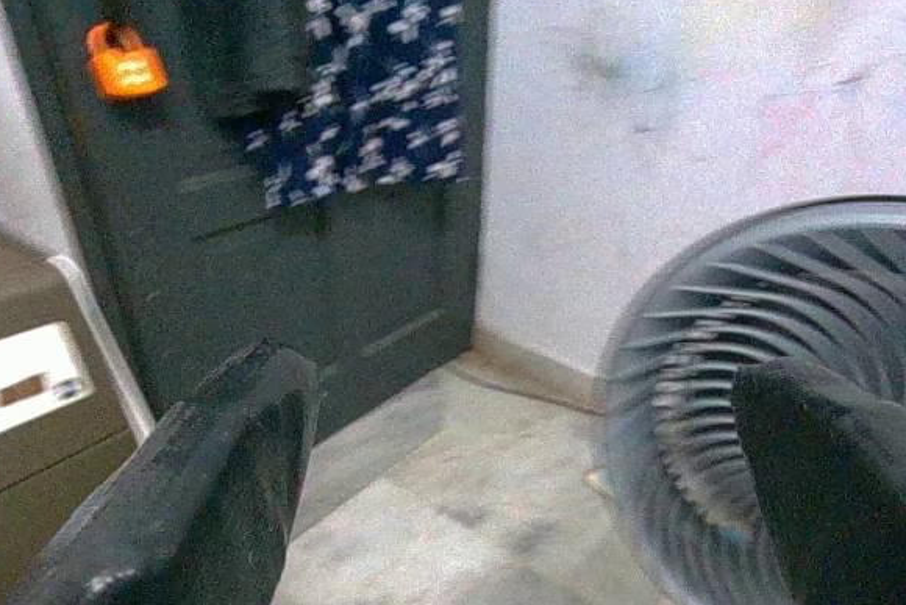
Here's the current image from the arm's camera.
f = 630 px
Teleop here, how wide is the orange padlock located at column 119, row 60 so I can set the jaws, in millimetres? 77 millimetres.
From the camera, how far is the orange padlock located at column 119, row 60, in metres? 0.732 metres.
